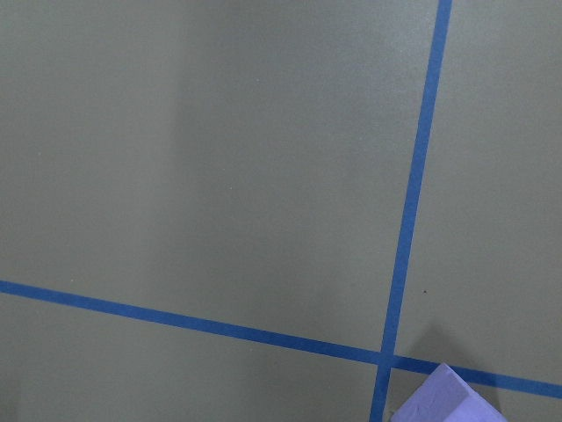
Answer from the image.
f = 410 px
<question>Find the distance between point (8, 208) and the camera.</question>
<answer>34.4 centimeters</answer>
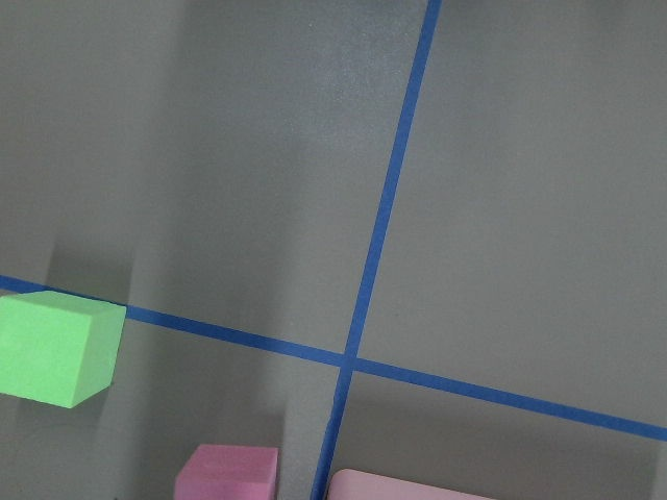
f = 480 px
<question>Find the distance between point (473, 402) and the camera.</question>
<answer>36.8 centimeters</answer>
